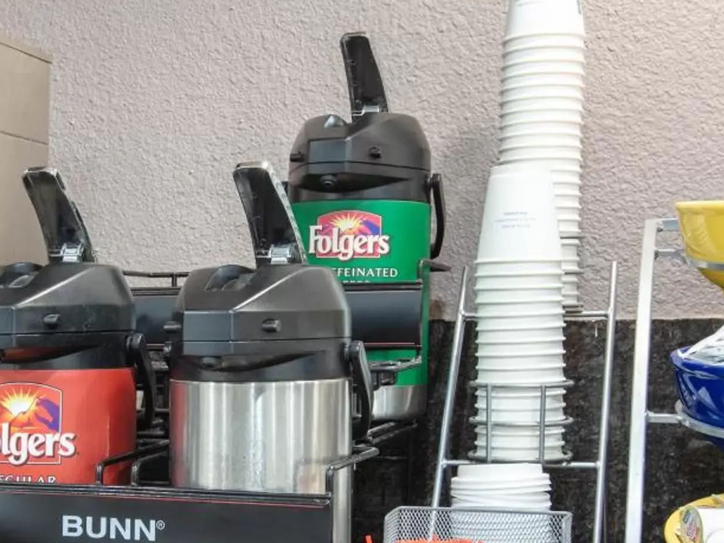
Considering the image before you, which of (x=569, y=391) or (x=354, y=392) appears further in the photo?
(x=569, y=391)

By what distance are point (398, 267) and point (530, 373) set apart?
7.5 inches

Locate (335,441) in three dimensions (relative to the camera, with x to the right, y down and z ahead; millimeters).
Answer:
(-25, 160, 1218)

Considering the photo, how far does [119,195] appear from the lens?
1819mm

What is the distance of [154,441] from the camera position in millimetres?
1396

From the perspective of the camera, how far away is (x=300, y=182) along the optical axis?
4.99 feet

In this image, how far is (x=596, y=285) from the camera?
166 cm

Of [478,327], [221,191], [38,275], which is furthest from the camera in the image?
[221,191]

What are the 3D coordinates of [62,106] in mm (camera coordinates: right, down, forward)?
(-430, -238, 1844)

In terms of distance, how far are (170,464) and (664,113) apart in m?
0.78

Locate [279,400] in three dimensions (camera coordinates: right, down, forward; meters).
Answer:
(-0.08, 0.12, 1.18)

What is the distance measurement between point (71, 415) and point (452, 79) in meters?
0.73

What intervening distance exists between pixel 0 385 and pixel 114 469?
0.47ft

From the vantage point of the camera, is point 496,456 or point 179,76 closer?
point 496,456

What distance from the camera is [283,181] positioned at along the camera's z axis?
5.82ft

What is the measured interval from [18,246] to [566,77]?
66cm

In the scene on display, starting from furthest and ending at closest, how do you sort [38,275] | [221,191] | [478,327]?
[221,191] → [478,327] → [38,275]

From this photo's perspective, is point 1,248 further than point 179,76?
No

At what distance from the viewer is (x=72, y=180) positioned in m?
1.83

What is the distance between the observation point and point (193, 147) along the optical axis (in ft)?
5.89

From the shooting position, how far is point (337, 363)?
3.98 ft

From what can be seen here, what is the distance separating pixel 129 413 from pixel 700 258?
0.59 meters

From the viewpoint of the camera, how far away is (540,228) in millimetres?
1436
